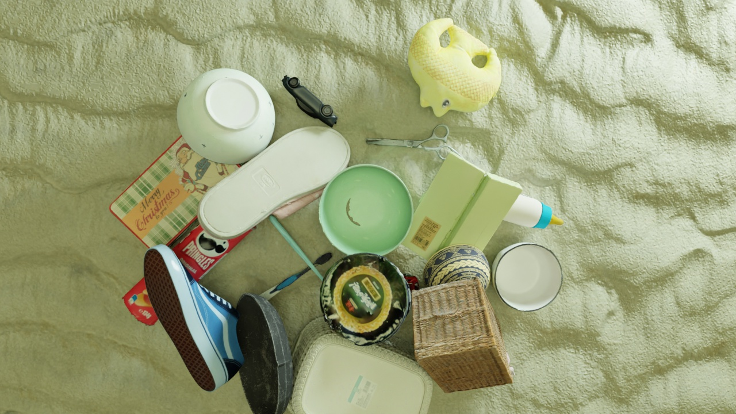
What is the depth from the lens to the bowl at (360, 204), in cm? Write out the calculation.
Opposite edges: (318, 209), (413, 210)
Real size parallel to the image plane ≈ 15.7 cm
Size in pixels = √((413 − 318)² + (210 − 209)²) = 95 px
Focal length ≈ 530 px
Depth = focal length × real size / size in pixels = 530 × 15.7 / 95 = 87.6 cm
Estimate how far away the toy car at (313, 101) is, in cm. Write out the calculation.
Opposite edges: (282, 79), (335, 124)
Real size parallel to the image plane ≈ 11.3 cm
Size in pixels = √((335 − 282)² + (124 − 79)²) = 70 px
Depth = focal length × real size / size in pixels = 530 × 11.3 / 70 = 85.6 cm
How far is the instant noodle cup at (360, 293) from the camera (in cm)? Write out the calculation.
Opposite edges: (365, 252), (365, 345)
Real size parallel to the image plane ≈ 14.6 cm
Size in pixels = 345 − 252 = 93 px
Depth = focal length × real size / size in pixels = 530 × 14.6 / 93 = 83.2 cm
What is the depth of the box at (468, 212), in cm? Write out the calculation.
Opposite edges: (480, 169), (425, 259)
Real size parallel to the image plane ≈ 17.2 cm
Size in pixels = √((480 − 425)² + (259 − 169)²) = 105 px
Depth = focal length × real size / size in pixels = 530 × 17.2 / 105 = 86.8 cm
